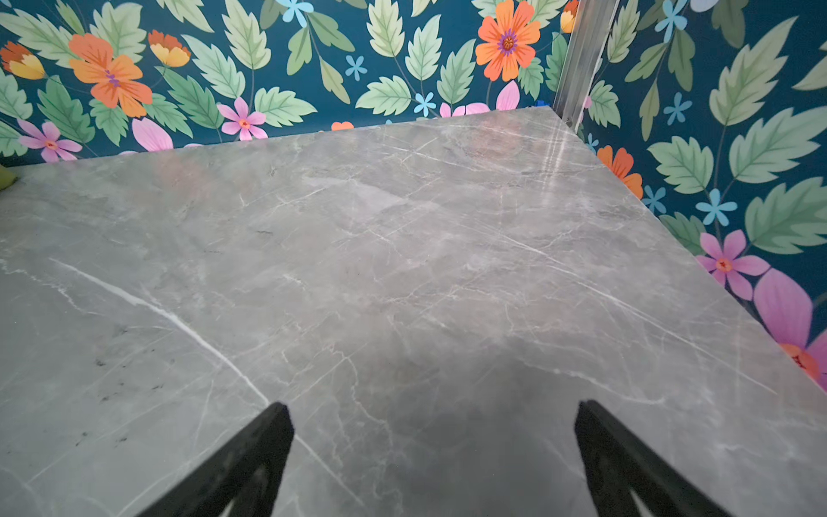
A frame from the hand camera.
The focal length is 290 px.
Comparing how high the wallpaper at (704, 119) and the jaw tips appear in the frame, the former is higher.
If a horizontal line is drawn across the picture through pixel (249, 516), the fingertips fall above it.
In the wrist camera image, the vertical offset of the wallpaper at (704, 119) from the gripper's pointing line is 0.067 m up.
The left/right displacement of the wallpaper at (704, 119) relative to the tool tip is 0.260 m right.
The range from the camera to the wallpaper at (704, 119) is 0.273 m.
